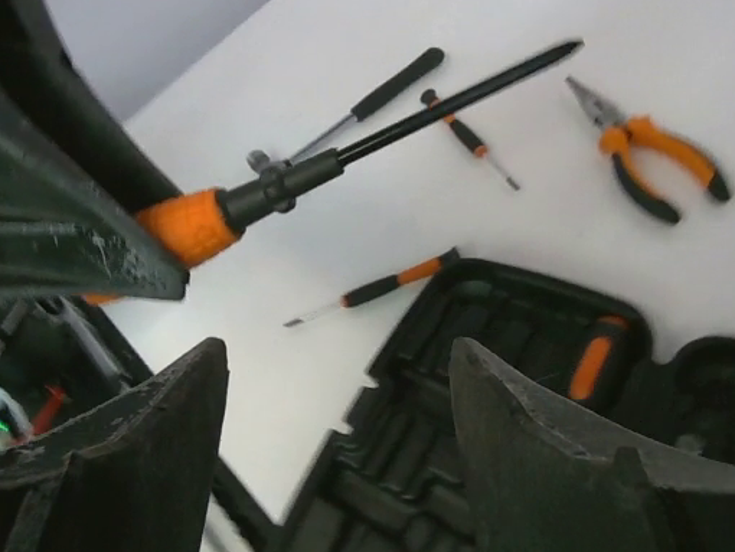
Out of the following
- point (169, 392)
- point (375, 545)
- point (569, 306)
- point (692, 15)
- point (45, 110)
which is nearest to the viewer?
point (169, 392)

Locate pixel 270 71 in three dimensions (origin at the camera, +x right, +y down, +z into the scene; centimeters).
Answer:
(-11.1, -23.2, 63.8)

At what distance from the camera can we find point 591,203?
0.417 meters

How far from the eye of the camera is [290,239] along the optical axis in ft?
1.595

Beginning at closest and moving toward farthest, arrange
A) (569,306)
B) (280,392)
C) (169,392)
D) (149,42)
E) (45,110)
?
(169,392) → (45,110) → (569,306) → (280,392) → (149,42)

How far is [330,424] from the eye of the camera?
0.383 m

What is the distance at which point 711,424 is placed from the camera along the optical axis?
0.986ft

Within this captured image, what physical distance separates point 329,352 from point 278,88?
33.7 cm

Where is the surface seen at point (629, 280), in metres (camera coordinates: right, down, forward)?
(0.172, 0.003, 0.376)

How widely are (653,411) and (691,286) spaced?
0.102 meters

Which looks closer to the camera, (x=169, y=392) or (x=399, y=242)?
(x=169, y=392)

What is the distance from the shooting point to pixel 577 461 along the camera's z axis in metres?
0.073

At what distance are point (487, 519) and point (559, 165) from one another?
1.242 ft

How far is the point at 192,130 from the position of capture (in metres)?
0.621

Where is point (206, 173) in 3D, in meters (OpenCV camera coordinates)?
(-0.165, -0.105, 0.572)

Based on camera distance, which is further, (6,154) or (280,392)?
(280,392)

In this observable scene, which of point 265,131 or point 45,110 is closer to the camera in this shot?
point 45,110

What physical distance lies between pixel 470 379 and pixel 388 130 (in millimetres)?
88

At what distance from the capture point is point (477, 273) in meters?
0.387

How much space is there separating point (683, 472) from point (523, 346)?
0.957 ft

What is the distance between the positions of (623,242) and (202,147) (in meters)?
0.424

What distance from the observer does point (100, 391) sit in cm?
45.0

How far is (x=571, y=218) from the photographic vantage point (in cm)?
41.6
